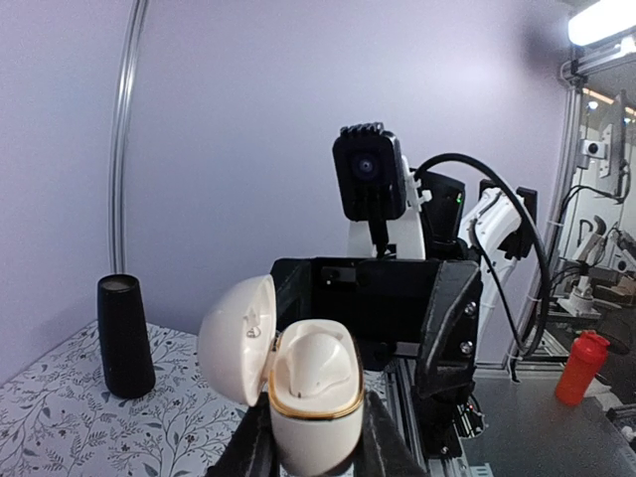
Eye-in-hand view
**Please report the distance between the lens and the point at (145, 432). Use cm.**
42.9 cm

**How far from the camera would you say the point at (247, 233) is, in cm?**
72.8 cm

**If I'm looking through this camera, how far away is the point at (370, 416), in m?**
0.072 m

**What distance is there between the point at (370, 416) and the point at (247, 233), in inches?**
26.6 in

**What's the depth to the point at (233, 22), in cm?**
63.3 cm

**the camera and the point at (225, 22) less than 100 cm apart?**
yes

